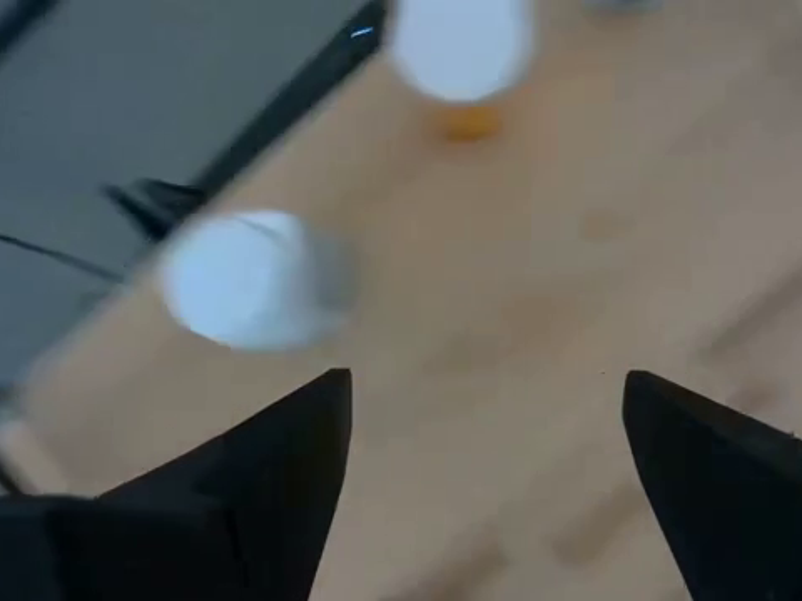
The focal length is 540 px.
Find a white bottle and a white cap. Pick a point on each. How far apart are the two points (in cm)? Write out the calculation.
White bottle: pixel (256, 274), depth ≈ 16.8 cm
White cap: pixel (461, 39), depth ≈ 17.5 cm
Offset across the image ≈ 10.0 cm
Depth offset = 17.5 - 16.8 = 0.7 cm
Distance = sqrt(offset across the image^2 + depth offset^2) = sqrt(10.0^2 + 0.7^2) = 10.0 cm
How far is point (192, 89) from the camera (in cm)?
123.0
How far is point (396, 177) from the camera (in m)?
0.25
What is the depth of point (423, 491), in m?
0.25
